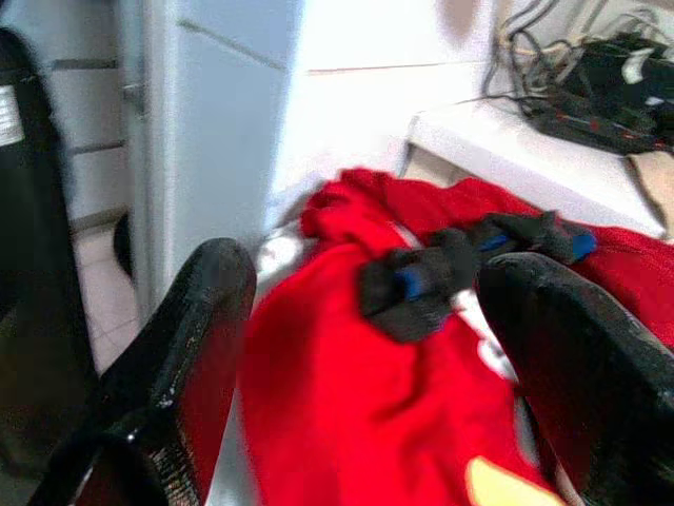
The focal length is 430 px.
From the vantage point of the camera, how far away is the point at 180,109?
38.2cm

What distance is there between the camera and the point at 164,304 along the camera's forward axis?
0.234 feet

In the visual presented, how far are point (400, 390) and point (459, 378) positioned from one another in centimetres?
3.9

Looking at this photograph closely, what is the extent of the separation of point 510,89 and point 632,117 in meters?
0.170

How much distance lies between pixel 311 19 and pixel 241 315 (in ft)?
0.833

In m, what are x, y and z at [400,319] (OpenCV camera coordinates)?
(0.033, 0.038, 0.222)

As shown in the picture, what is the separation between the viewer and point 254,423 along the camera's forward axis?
0.190m

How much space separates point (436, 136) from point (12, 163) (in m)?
0.422

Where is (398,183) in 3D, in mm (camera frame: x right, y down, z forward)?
(49, -51, 340)

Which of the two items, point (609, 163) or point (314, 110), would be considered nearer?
point (314, 110)

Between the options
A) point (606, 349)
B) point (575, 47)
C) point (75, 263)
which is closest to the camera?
point (606, 349)

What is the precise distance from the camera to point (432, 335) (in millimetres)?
245

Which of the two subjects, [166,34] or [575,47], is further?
[575,47]

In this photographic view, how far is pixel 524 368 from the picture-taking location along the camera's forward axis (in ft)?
0.282

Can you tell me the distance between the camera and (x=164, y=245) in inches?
19.09

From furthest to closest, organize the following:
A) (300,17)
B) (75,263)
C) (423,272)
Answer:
(75,263) > (300,17) > (423,272)

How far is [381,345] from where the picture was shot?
22.2 centimetres

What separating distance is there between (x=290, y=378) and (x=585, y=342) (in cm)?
15.2

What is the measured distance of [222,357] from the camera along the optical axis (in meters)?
0.076

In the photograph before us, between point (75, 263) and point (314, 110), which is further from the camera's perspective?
point (75, 263)

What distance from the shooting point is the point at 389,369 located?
0.713 feet

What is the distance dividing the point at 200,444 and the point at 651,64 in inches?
33.63

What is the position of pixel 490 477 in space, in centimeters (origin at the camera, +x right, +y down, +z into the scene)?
(7.4, 11.1, 20.5)
